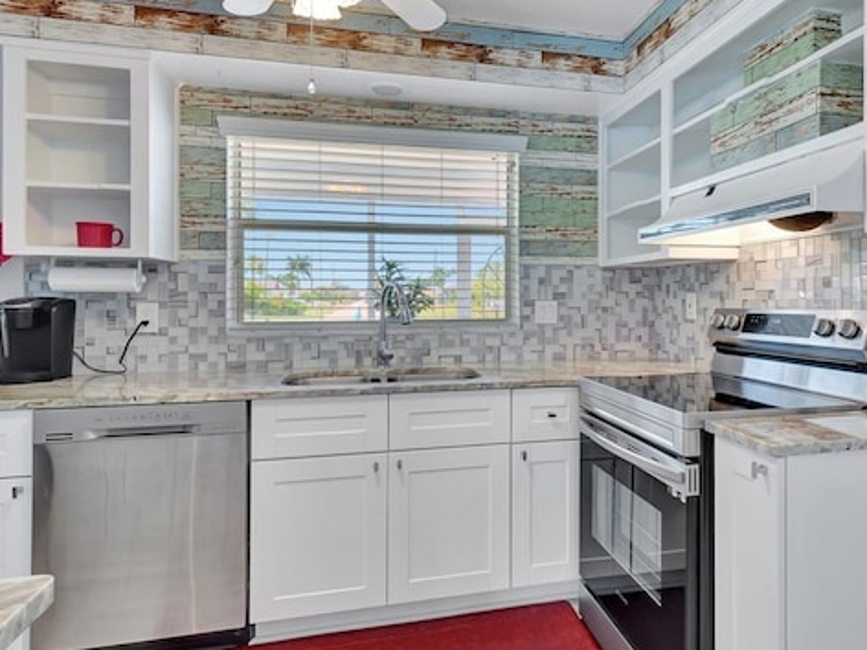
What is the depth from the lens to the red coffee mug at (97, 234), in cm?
230.7
